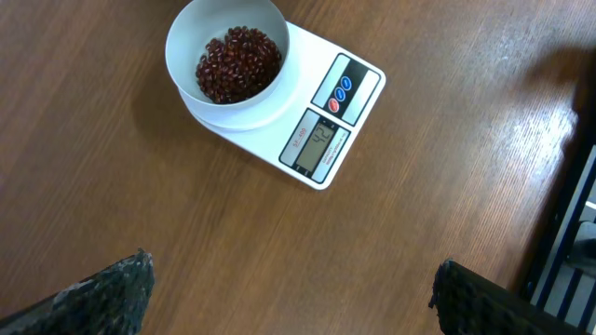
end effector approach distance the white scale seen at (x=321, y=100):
26.5 cm
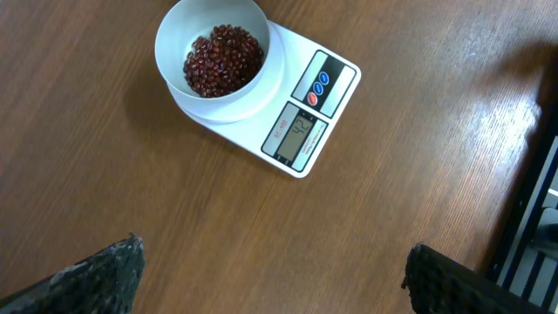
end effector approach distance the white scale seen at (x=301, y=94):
26.5 cm
